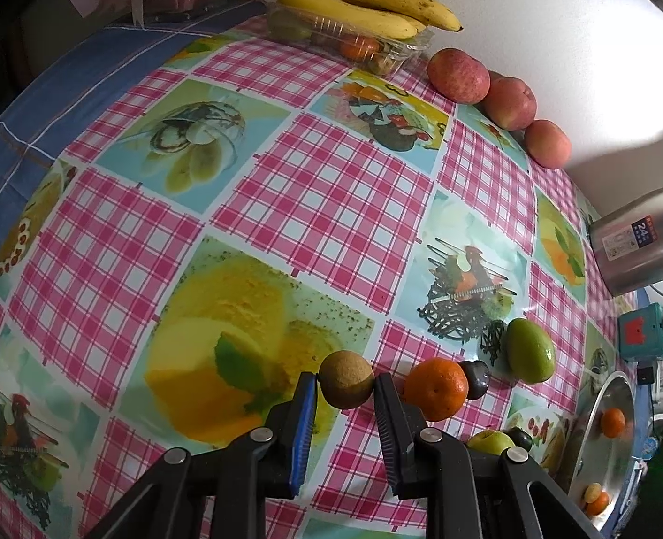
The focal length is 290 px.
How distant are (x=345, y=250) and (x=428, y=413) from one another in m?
0.11

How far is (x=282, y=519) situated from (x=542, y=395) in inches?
9.15

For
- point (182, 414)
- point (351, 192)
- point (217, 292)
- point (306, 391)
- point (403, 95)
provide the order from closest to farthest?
1. point (306, 391)
2. point (182, 414)
3. point (217, 292)
4. point (351, 192)
5. point (403, 95)

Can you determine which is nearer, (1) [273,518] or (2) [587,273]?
(1) [273,518]

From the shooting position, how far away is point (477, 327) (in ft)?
0.62

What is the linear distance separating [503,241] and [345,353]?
7.66 inches

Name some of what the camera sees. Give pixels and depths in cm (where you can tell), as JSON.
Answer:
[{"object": "desk", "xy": [328, 199], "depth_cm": 19.1}, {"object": "green fruit", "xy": [529, 350], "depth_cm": 16.3}, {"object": "small brown round fruit", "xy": [347, 378], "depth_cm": 11.2}, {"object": "steel flask", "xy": [651, 241]}, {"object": "clear plastic box", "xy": [350, 39]}, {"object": "dark plum", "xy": [473, 378], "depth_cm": 15.5}]

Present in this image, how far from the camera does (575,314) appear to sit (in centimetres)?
23.5

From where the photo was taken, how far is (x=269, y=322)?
0.15 m

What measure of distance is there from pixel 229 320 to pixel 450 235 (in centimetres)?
16.9

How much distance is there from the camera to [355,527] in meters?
0.12

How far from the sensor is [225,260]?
0.16 meters

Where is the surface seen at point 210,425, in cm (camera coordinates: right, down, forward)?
(-6.5, 8.0, 12.6)

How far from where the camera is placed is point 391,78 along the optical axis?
0.901 ft

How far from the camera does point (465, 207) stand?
8.88 inches

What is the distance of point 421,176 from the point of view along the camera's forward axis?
0.22 m

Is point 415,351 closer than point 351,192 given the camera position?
Yes

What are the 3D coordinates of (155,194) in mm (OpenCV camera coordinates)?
(-115, -53, 160)
